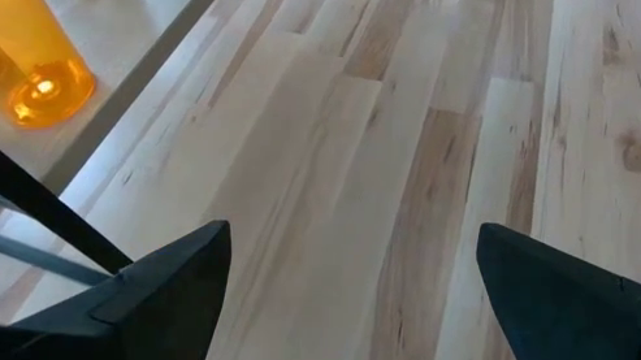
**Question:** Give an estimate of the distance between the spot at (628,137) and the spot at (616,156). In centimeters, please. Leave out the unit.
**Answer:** 2.3

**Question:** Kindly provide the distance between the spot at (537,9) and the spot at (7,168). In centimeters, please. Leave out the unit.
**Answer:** 44.9

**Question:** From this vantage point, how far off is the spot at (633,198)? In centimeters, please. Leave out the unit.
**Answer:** 29.0

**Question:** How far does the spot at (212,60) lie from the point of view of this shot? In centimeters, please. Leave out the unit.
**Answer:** 41.3

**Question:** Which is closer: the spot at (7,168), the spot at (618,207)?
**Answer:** spot at (7,168)

